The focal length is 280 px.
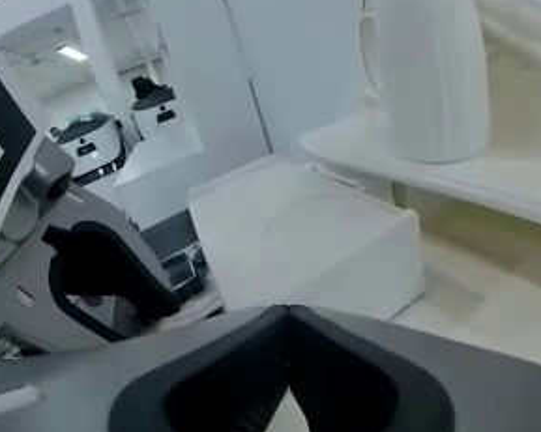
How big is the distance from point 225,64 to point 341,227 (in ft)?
3.052

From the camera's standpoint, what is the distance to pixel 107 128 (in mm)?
2106

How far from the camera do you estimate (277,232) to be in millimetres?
231

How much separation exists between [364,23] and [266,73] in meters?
0.541

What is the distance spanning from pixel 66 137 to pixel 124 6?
189.9 cm

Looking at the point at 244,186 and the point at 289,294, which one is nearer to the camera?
the point at 289,294

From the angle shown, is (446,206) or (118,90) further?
(118,90)

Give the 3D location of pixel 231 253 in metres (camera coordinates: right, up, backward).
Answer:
(-0.032, -0.030, -0.230)

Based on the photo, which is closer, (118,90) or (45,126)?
(45,126)

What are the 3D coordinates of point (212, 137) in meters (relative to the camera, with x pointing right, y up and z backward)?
(-0.220, 0.288, -1.018)

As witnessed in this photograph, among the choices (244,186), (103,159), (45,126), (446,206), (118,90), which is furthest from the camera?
(118,90)

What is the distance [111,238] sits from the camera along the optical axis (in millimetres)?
174

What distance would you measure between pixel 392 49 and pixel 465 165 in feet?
0.367

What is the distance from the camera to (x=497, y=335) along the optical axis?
6.40 inches

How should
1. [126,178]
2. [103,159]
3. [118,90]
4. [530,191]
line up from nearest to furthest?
[530,191], [126,178], [103,159], [118,90]

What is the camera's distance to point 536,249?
0.642 feet

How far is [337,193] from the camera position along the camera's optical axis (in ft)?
0.824

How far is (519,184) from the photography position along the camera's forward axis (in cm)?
15.0

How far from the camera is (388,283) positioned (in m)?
0.191

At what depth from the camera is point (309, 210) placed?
0.799 ft

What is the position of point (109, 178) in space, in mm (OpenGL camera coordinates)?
(-1371, 281, -2239)

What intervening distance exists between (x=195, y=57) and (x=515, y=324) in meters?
1.061

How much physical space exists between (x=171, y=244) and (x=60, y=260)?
0.779ft
